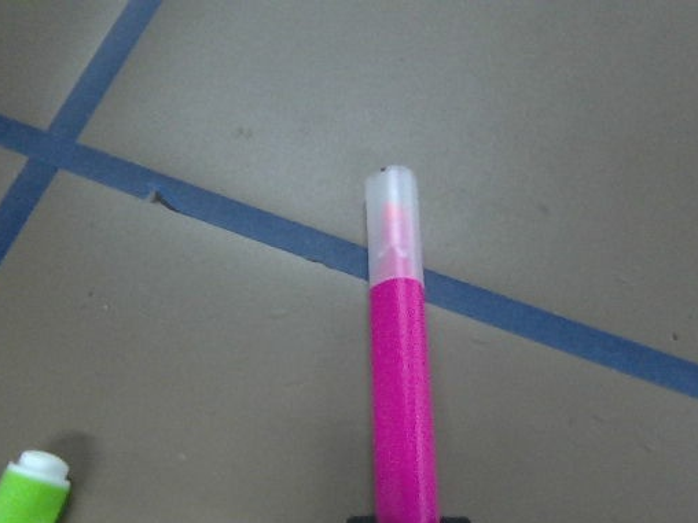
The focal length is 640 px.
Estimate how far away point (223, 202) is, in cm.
19.3
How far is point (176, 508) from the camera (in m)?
0.17
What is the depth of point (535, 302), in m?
0.19
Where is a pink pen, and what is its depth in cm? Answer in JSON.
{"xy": [406, 493], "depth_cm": 15.3}
